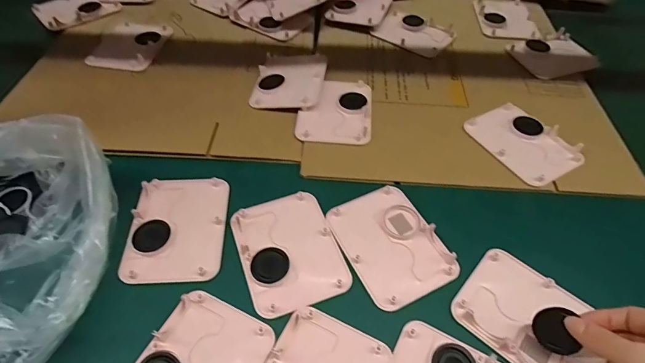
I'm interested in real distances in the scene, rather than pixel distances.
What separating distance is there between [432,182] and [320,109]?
0.178 metres

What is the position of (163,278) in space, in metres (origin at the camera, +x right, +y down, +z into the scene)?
(-0.155, 0.094, 0.378)

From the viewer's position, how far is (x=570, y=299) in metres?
0.369

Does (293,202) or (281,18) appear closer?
(293,202)

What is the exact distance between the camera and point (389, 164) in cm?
47.6

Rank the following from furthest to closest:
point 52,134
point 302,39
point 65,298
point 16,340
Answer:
point 302,39 > point 52,134 > point 65,298 > point 16,340

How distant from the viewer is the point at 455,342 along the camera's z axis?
343 millimetres

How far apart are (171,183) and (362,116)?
25.5 cm

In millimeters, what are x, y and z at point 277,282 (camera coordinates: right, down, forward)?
(-44, 98, 377)

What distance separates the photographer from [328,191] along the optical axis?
17.68 inches

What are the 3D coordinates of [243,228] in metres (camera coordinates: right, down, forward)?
(-0.084, 0.050, 0.411)

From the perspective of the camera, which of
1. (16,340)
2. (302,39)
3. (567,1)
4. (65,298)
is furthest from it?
(567,1)

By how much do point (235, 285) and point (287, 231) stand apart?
3.00 inches

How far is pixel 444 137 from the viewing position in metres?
0.504

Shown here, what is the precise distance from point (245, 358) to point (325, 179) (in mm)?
211

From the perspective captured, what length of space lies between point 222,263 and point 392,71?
1.262ft

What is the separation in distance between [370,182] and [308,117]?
0.427ft

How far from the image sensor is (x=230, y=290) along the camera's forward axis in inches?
14.69

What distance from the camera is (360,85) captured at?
1.833 ft

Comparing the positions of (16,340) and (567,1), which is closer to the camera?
(16,340)

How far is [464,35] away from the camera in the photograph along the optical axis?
0.659 metres

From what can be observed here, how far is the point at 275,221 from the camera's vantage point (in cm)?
42.1

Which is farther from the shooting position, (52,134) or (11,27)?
(11,27)
